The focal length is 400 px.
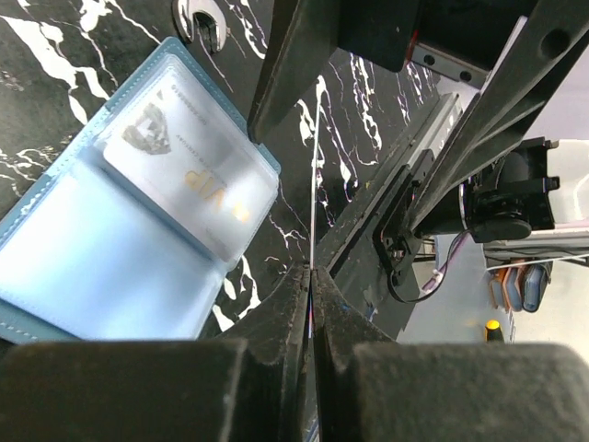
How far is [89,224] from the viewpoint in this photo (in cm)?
17.0

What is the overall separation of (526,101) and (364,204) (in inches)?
8.84

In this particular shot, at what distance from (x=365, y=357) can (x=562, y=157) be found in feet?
1.281

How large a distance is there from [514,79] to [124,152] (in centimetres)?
16.0

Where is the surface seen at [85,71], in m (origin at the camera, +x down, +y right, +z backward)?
(-0.067, -0.094, -0.183)

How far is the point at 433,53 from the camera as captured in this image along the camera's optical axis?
192mm

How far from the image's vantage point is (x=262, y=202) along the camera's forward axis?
0.239m

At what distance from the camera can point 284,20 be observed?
166 millimetres

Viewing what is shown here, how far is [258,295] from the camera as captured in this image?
0.256 m

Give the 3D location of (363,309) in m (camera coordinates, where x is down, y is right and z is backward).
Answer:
(0.082, 0.065, -0.364)

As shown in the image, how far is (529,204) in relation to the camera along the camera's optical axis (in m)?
0.348

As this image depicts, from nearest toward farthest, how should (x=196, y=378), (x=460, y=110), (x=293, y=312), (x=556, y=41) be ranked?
(x=196, y=378), (x=293, y=312), (x=556, y=41), (x=460, y=110)

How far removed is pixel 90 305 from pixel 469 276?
1.944 ft

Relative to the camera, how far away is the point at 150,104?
0.187 m

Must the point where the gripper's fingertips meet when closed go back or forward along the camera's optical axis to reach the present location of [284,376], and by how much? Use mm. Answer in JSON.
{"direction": "back", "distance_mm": 91}

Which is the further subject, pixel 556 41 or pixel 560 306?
pixel 560 306

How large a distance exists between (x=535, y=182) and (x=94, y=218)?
0.346 meters

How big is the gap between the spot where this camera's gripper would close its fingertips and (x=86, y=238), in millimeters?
94

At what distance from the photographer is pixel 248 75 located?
0.871 feet

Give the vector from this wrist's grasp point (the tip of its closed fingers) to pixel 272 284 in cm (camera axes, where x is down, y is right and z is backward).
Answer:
(2.4, -2.0, -12.0)

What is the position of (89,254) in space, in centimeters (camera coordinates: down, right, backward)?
(1.4, -8.4, -16.8)

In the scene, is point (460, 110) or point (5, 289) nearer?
point (5, 289)

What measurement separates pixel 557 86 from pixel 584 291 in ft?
10.794

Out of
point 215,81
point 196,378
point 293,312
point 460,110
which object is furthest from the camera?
point 460,110

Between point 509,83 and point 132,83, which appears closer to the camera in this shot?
point 509,83

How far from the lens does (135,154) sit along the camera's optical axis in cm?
18.3

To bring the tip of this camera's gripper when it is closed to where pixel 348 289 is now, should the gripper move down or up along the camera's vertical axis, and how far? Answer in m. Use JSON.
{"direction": "down", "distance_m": 0.041}
